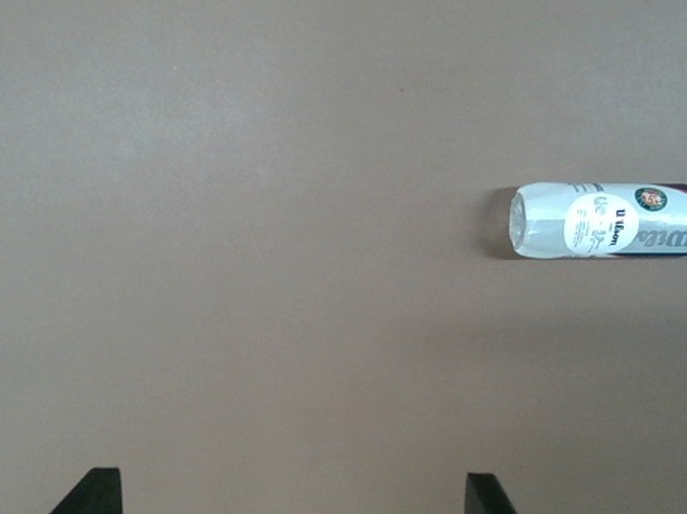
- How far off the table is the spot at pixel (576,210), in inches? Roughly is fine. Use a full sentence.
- Measured up from the table, the spot at pixel (576,210) is at 3 inches.
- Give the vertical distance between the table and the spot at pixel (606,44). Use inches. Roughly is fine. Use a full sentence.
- Measured up from the table, the spot at pixel (606,44) is at 0 inches.
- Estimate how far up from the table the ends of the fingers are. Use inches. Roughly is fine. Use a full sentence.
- The tool tip's height over the table is 19 inches.
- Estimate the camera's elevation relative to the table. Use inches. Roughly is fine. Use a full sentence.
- The lens's height over the table is 25 inches.
